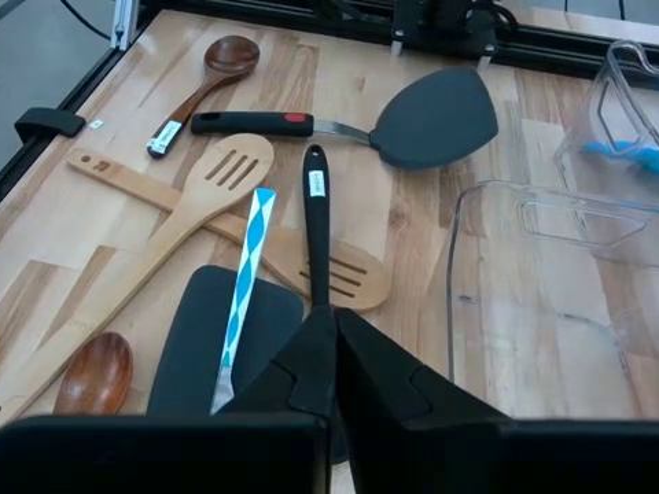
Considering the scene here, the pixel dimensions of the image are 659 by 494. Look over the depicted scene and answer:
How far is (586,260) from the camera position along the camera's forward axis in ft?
1.284

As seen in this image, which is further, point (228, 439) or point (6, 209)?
point (6, 209)

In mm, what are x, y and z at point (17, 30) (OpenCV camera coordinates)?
(-1491, -1034, 2003)

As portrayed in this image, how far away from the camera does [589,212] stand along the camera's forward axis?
427 millimetres

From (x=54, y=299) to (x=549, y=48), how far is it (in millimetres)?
618

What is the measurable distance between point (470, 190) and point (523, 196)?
51mm

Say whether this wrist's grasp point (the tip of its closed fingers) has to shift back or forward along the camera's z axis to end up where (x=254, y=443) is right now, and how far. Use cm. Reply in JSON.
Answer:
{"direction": "back", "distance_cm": 7.5}

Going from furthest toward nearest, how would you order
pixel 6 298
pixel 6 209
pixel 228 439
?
pixel 6 209, pixel 6 298, pixel 228 439

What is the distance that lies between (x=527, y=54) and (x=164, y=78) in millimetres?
432

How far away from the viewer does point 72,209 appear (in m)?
0.353

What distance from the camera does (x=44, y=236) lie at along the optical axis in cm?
33.4

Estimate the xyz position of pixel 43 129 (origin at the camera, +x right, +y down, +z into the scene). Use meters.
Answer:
(-0.273, -0.112, 0.403)

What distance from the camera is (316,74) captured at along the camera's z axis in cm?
51.4

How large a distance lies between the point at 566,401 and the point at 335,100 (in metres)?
0.349

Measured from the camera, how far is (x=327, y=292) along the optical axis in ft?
1.060

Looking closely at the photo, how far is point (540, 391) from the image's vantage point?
31.3 cm

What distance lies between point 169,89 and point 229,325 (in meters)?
0.314

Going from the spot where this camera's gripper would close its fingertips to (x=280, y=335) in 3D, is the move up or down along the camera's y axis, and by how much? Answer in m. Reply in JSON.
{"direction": "down", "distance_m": 0.036}

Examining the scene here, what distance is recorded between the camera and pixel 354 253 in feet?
1.162

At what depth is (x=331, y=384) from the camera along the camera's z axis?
68 millimetres

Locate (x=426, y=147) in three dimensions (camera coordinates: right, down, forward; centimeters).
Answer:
(8.5, -8.9, 40.7)

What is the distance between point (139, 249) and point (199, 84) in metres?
0.227

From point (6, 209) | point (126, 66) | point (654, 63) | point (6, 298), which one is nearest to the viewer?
point (6, 298)

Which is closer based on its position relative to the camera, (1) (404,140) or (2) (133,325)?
(2) (133,325)

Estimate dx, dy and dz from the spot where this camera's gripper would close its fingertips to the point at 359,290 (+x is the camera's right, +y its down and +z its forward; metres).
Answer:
(0.020, 0.013, 0.226)

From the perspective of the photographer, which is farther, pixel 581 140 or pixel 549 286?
pixel 581 140

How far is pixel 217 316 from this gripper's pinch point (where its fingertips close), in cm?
17.9
